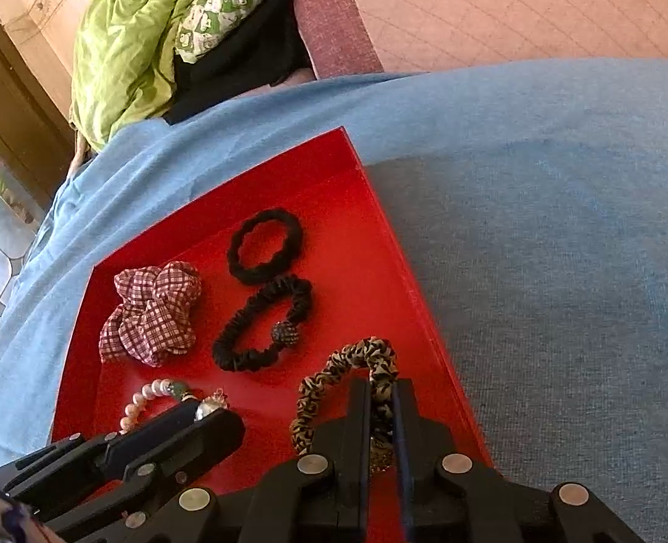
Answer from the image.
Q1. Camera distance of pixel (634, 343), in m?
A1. 0.115 meters

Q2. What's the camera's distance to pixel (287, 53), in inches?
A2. 18.5 inches

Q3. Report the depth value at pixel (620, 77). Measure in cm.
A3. 22.8 centimeters

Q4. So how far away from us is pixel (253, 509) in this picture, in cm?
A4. 6.2 centimeters

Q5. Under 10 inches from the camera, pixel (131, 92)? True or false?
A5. false

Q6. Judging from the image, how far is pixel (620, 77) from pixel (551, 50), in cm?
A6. 10.3 centimeters

